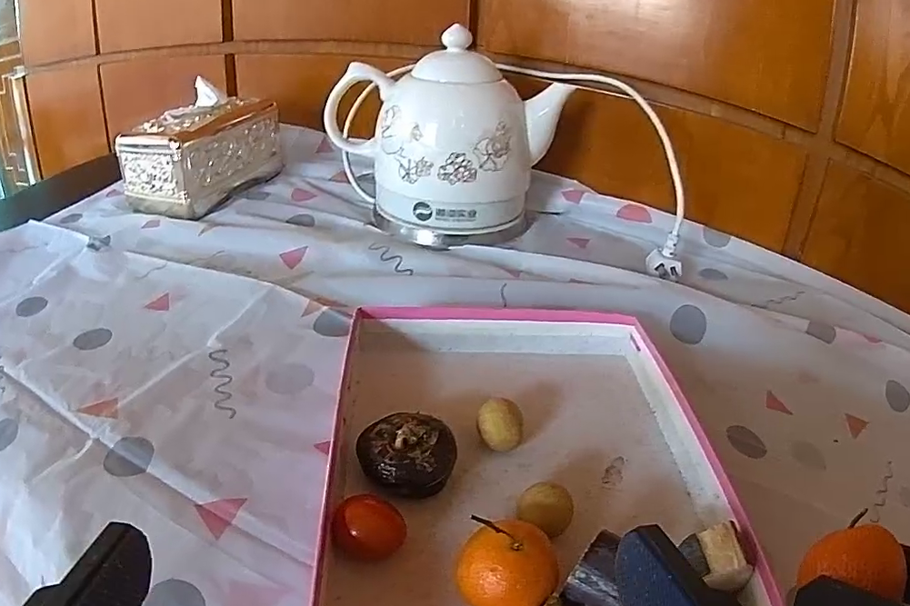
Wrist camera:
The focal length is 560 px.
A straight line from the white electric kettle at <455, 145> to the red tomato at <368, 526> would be 13.3 in long.
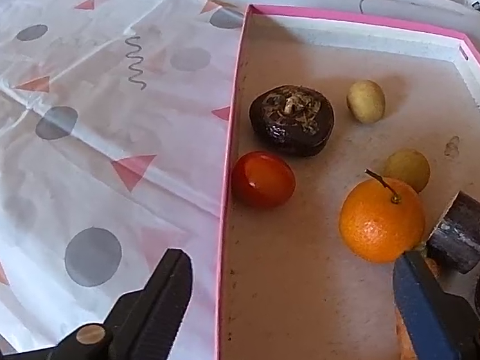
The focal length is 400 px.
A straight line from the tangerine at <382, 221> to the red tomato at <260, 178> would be 2.3 in long.
